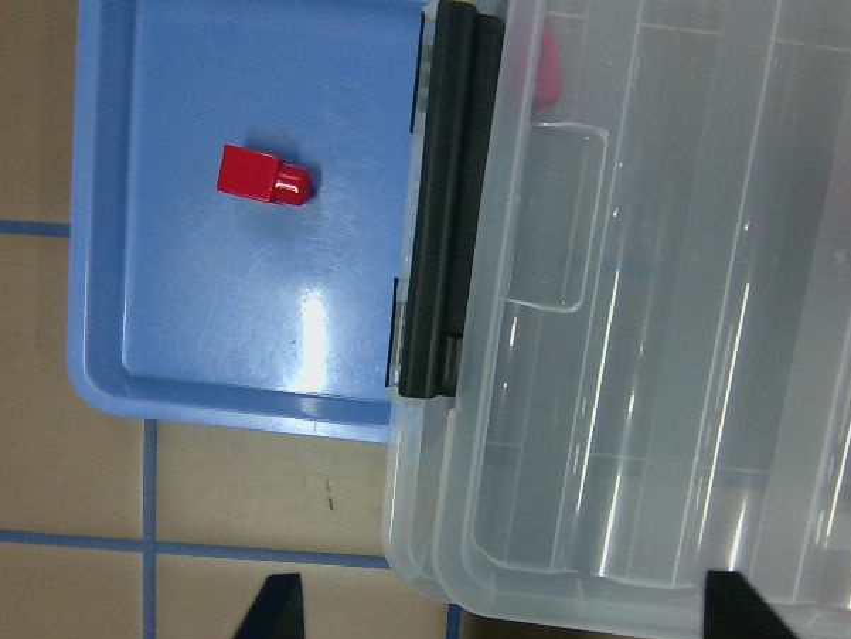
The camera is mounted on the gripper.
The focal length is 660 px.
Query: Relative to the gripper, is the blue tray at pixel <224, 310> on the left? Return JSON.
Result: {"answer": true}
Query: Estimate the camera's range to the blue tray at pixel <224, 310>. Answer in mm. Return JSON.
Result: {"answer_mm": 477}
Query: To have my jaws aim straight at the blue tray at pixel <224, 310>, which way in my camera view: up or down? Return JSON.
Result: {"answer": "up"}
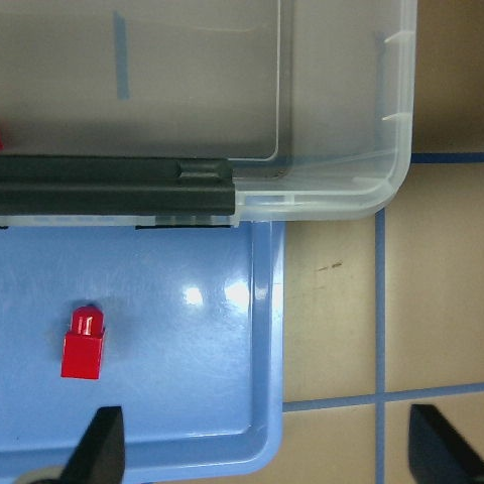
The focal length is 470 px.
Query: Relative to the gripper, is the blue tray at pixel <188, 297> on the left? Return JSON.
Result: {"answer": true}
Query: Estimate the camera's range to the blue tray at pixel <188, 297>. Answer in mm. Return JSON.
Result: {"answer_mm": 431}
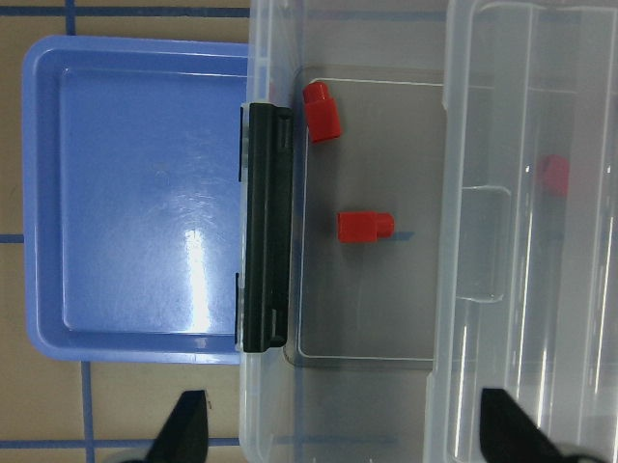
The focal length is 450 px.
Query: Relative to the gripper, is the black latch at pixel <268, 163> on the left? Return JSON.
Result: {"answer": true}
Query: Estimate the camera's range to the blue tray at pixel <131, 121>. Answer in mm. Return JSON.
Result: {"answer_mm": 478}
